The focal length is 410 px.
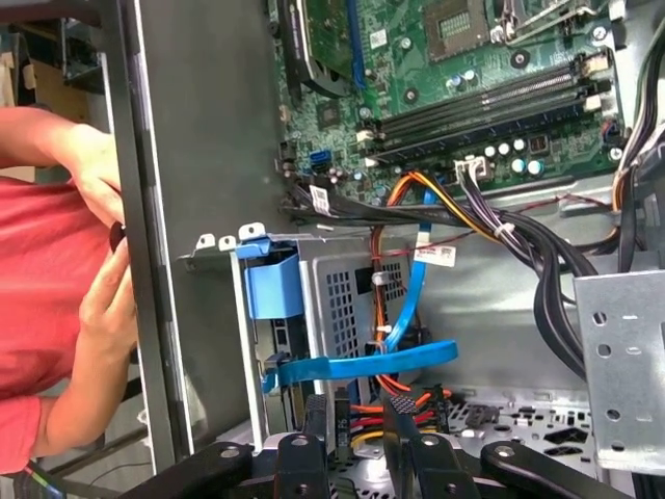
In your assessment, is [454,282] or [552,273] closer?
[552,273]

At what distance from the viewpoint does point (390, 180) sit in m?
0.32

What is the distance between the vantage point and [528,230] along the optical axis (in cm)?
21.9

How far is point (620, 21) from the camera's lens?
0.24 metres

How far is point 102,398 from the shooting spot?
1.872 feet

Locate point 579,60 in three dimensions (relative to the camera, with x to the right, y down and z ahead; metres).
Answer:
(0.146, -0.113, 0.238)

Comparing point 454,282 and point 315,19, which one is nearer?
point 315,19

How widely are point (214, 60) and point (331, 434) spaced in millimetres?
266

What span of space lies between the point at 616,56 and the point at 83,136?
539 mm

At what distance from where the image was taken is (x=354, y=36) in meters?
0.32

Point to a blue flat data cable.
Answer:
(364,364)

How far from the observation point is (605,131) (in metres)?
0.24

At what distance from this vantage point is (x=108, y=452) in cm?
124.7

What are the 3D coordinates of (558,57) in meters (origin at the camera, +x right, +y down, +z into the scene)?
(0.143, -0.123, 0.254)

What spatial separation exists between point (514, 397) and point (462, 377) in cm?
3.8

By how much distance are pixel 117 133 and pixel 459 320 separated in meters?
0.26

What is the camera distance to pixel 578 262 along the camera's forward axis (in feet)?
0.64
